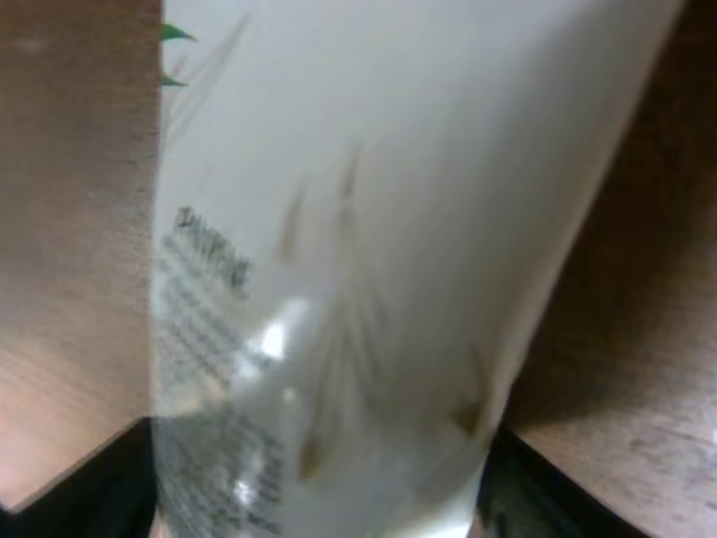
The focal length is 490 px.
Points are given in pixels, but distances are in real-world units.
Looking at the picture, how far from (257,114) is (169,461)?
58mm

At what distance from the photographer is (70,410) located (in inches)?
8.40

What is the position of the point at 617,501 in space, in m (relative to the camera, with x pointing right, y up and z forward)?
(0.046, -0.042, 0.091)

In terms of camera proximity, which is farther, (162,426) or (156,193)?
(156,193)

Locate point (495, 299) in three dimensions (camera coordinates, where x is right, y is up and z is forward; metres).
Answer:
(0.020, -0.004, 0.073)

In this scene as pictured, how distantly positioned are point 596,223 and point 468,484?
0.158 ft

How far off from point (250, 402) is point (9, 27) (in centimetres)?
10.2

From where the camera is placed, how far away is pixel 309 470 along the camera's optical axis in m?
0.071

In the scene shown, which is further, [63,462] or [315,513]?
[63,462]

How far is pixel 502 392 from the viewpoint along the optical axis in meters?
0.088

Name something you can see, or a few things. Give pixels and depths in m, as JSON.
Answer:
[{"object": "tube", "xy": [351, 224], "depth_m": 0.066}]

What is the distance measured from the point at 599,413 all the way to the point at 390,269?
45mm

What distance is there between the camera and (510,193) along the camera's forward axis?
0.212 feet

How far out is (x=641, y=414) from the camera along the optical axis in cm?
7.9

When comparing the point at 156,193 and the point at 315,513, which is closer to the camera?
the point at 315,513

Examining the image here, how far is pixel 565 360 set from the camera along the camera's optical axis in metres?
0.081

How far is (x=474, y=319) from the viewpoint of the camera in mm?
73

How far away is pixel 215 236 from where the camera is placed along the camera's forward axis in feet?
0.228
